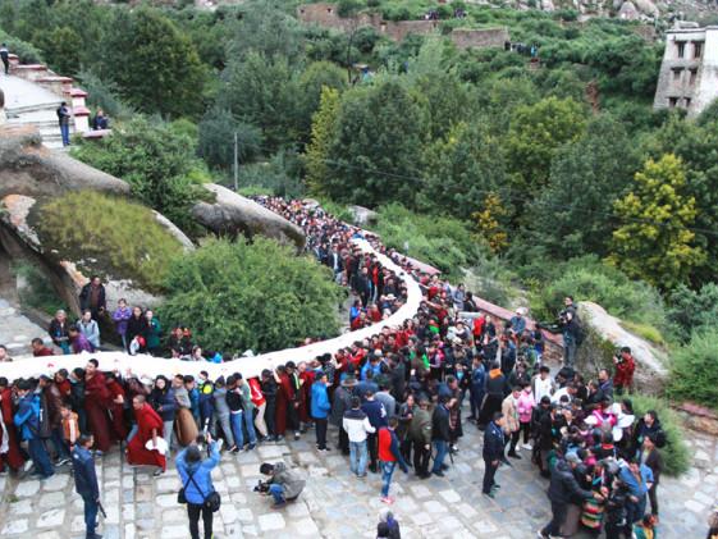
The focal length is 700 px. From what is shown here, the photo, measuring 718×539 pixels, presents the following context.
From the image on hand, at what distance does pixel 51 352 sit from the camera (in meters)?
10.6

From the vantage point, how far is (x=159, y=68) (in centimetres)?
3983

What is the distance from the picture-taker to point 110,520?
26.7 feet

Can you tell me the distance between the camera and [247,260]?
13339mm

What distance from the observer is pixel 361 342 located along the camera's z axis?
11344 millimetres

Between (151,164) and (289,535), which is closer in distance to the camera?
(289,535)

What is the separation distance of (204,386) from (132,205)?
6896 millimetres

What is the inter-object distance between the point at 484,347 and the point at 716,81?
53.0m

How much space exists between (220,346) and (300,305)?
5.42 feet

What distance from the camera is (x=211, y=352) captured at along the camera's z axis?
1198cm

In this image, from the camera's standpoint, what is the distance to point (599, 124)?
33.5 metres

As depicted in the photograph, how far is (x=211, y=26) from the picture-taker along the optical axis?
7099 cm

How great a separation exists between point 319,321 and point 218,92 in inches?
1437

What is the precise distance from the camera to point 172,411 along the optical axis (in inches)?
366

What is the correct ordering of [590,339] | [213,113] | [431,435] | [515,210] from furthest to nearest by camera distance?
[213,113] > [515,210] > [590,339] > [431,435]

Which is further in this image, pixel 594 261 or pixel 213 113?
pixel 213 113

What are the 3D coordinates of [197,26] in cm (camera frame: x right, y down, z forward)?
(-1576, -2377, 6863)

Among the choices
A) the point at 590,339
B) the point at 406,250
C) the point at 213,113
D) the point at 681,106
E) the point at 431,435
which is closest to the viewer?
the point at 431,435

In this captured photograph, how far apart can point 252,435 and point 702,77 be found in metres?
57.0

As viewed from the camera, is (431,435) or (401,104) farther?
(401,104)

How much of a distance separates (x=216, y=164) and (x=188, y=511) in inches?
1358

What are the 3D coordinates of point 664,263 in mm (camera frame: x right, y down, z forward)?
(11764, -246, 26783)

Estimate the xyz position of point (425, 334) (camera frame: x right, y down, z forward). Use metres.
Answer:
(1.21, 1.19, 12.70)
